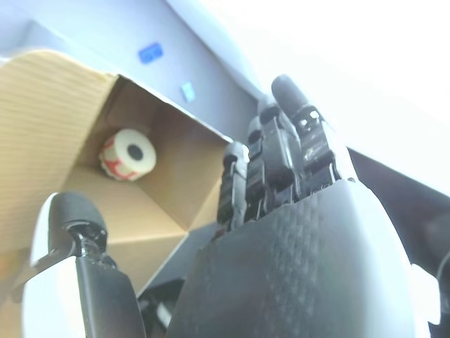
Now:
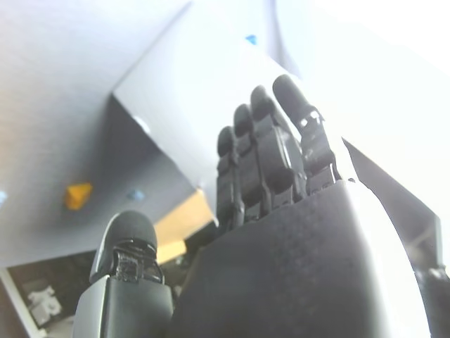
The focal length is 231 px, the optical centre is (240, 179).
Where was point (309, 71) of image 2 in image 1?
[250, 65]
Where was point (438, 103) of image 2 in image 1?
[410, 49]
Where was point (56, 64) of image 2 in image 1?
out of view
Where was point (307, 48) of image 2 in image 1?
[233, 38]
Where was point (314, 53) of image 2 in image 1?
[243, 41]
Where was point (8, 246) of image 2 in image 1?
out of view
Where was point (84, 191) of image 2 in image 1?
[6, 259]
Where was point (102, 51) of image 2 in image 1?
out of view
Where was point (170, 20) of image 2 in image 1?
[19, 47]
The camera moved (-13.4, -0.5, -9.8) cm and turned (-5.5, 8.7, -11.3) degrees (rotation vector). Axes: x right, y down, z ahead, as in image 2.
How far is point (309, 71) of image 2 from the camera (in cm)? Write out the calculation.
In image 1: (250, 65)
Lens distortion: small
With the camera's turn undone = (250, 65) rotated by (5.5, -8.7, 11.3) degrees = (240, 37)
Shift in x = 240 - 309 = -69 px
Pixels from centre = 240 - 240 = 0 px
Depth = (focal length × move right - pixels from centre × move ahead) / shift = (231 × (-13.4) - 0 × (-9.8)) / (-69) = (-3095.4 - 0) / (-69) = -3095.4 / (-69) = 44.9 cm
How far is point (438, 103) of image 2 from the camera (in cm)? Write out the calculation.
In image 1: (410, 49)
Lens distortion: small
With the camera's turn undone = (410, 49) rotated by (5.5, -8.7, 11.3) degrees = (390, 65)
Shift in x = 390 - 438 = -48 px
Pixels from centre = 390 - 240 = 150 px
Depth = (focal length × move right - pixels from centre × move ahead) / shift = (231 × (-13.4) - 150 × (-9.8)) / (-48) = (-3095.4 - (-1470)) / (-48) = -1625.4 / (-48) = 33.9 cm
